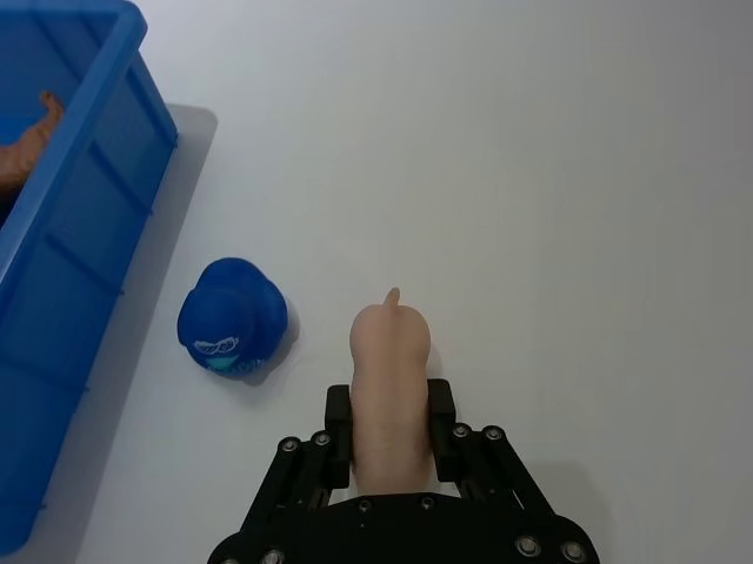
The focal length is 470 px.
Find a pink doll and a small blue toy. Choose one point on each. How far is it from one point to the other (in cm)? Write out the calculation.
Pink doll: at (388, 353), depth ≈ 16.9 cm
Small blue toy: at (234, 319), depth ≈ 17.6 cm
Gap across the image ≈ 6.0 cm
Depth gap = 17.6 - 16.9 = 0.7 cm
Distance = √(gap across the image² + depth gap²) = √(6.0² + 0.7²) = 6.0 cm
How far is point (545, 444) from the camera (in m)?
0.187
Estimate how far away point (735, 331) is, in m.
0.205
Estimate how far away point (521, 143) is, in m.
0.259
